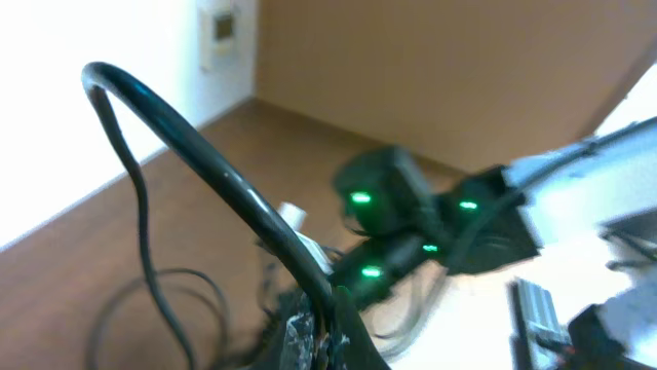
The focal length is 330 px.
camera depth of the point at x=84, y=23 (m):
0.46
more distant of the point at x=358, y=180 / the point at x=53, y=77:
point at x=53, y=77
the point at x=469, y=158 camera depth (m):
0.88
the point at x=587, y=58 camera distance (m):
0.68
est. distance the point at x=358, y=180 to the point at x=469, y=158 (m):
0.69
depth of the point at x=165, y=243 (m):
0.52
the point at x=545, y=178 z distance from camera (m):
0.26
